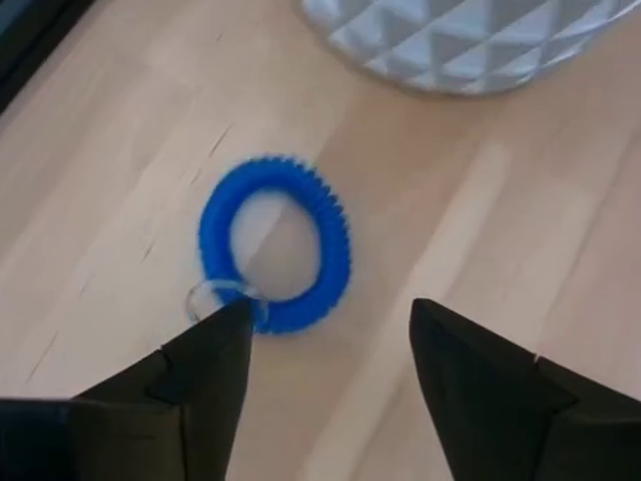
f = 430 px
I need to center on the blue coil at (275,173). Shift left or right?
Left.

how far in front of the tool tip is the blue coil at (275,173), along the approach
5 centimetres.

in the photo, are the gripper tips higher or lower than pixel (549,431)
In the photo, the gripper tips appear higher than pixel (549,431).

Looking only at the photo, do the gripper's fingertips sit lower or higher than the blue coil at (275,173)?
The gripper's fingertips are lower in the photo.

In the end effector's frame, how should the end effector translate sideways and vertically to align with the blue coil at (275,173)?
Left by 1 centimetre / up by 3 centimetres.

